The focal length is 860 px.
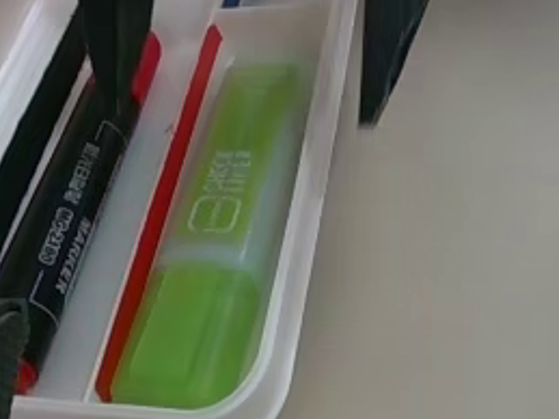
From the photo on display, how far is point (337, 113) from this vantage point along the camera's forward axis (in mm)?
231

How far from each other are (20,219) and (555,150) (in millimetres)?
139

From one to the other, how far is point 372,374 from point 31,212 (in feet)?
0.306

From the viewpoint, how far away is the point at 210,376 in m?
0.168

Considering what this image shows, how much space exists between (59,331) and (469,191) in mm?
105

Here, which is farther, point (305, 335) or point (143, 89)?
point (143, 89)

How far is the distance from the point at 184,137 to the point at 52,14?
68 mm

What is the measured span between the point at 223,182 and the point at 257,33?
0.208 ft

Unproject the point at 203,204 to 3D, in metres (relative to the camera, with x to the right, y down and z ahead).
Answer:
(-0.018, -0.001, 0.204)

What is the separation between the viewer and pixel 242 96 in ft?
0.751

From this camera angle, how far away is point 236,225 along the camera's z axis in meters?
0.197

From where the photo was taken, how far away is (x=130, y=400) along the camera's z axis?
17.0 centimetres

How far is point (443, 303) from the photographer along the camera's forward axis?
0.191 m

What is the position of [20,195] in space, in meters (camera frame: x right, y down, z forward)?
(-0.069, -0.004, 0.227)

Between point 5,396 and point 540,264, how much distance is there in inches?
5.23

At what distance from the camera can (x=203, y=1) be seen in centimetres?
28.3

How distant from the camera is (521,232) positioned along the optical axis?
0.200 metres

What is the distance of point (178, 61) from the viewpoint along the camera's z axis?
264 millimetres

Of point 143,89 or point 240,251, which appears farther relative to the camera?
point 143,89

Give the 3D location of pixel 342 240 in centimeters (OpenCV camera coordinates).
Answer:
(1.5, 0.8, 21.0)
